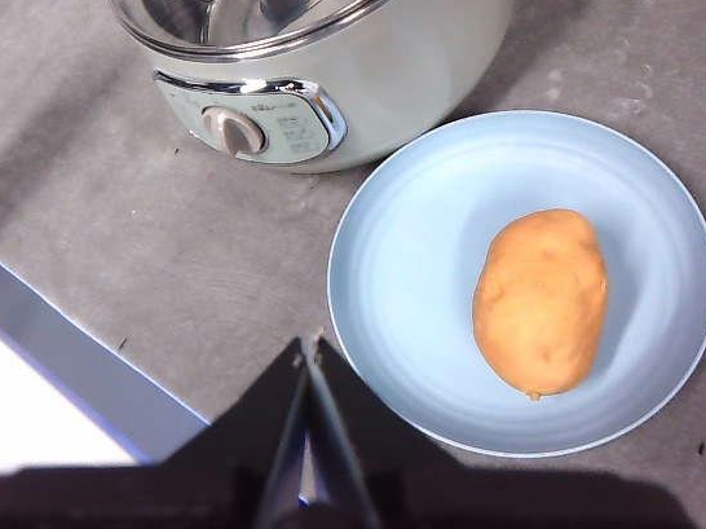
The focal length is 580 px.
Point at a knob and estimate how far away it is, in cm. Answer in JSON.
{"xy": [237, 135], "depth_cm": 34.2}
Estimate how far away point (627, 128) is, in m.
0.35
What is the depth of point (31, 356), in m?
0.46
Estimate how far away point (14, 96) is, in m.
0.57
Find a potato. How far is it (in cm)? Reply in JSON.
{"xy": [541, 292], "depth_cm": 27.4}
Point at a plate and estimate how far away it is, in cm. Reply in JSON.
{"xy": [420, 223], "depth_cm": 37.0}
